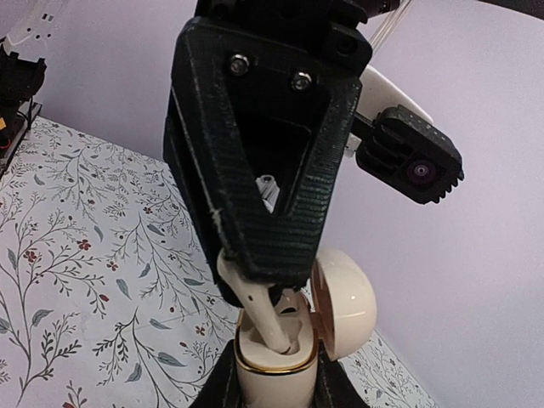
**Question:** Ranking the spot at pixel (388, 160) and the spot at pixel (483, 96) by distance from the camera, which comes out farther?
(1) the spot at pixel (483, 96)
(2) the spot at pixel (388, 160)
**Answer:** 1

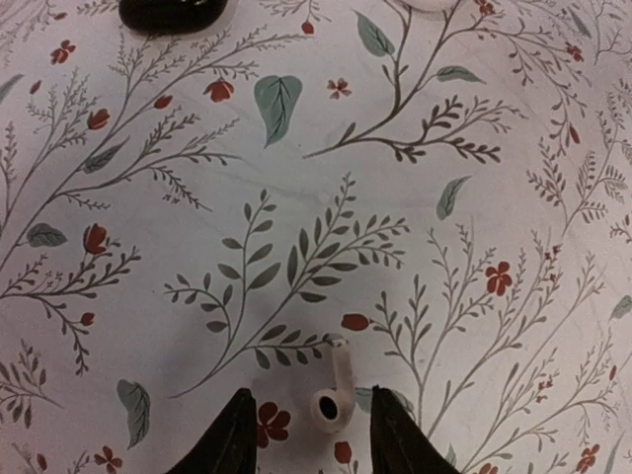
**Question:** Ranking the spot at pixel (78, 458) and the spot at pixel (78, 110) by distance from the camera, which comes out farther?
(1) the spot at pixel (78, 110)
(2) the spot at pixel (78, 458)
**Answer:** 1

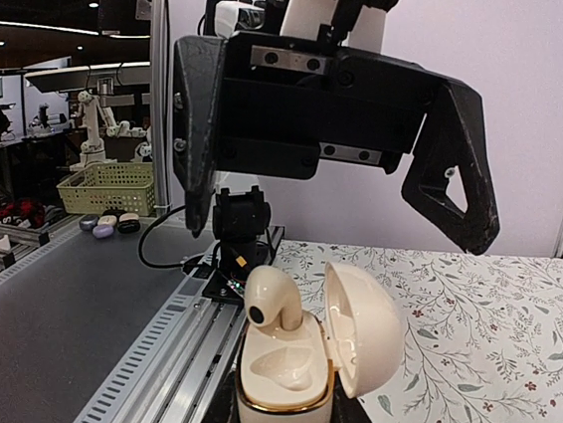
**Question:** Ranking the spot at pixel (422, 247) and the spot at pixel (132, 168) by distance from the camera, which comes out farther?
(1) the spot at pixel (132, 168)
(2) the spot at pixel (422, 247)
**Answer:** 1

